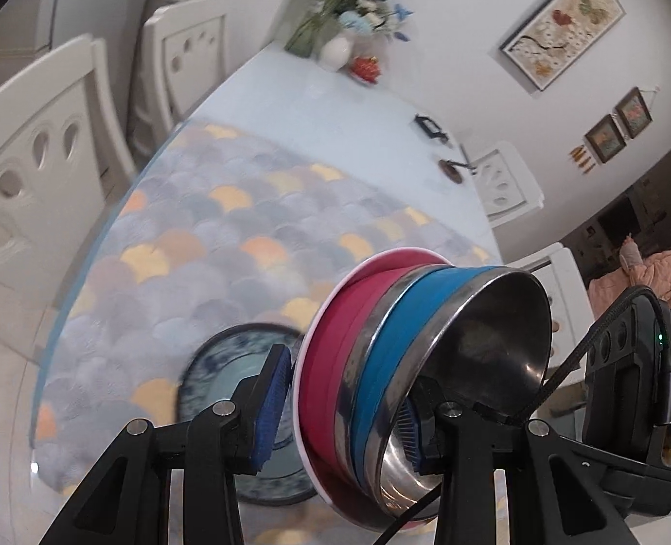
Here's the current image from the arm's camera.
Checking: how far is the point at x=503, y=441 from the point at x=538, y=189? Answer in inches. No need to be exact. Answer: 37 in
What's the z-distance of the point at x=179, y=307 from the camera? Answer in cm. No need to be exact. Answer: 28 cm
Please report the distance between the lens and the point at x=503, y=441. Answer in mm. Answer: 63 mm
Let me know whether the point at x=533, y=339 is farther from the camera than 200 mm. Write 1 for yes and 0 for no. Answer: 0
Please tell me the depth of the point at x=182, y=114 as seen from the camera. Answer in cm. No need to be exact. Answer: 54 cm
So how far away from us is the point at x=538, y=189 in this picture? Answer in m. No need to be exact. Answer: 0.75 m
